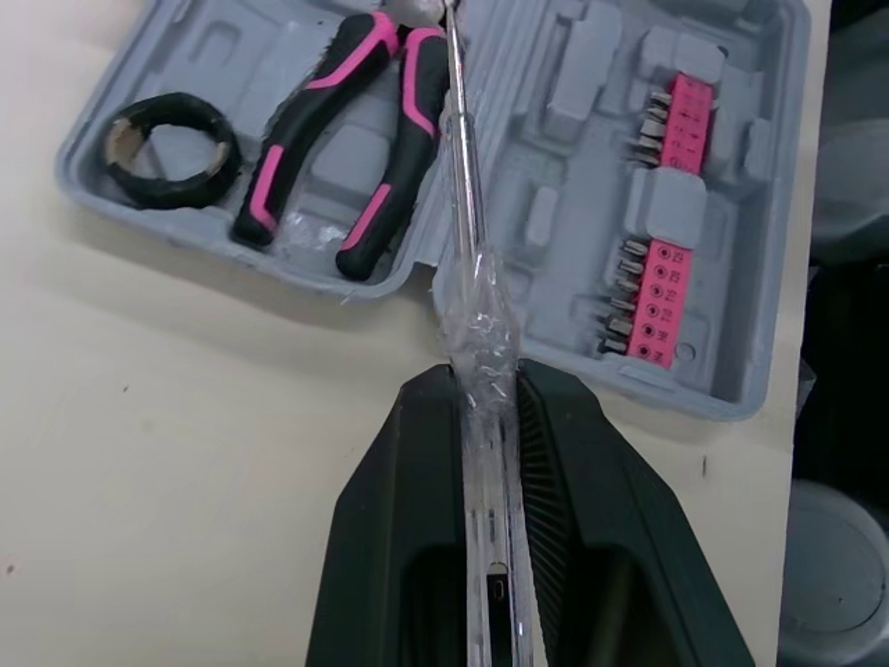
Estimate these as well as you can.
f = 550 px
**Imagine someone sliding the pink bit strip over to the black tape roll. Right or left, in the image?**
left

**If the gripper fingers can only open to 2.5 cm, is the black tape roll too wide to fit between them?**
yes

